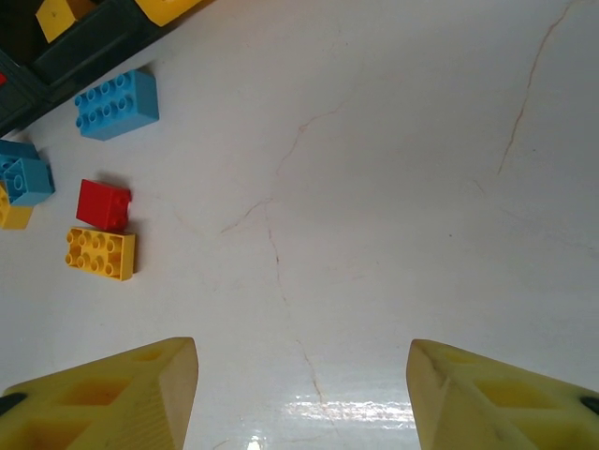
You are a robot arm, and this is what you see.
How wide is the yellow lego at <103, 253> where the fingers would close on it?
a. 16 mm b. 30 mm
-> b
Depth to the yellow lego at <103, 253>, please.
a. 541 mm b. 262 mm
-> b
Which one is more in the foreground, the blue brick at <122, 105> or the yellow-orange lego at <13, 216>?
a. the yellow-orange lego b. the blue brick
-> b
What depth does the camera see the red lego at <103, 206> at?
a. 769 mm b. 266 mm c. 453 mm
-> b
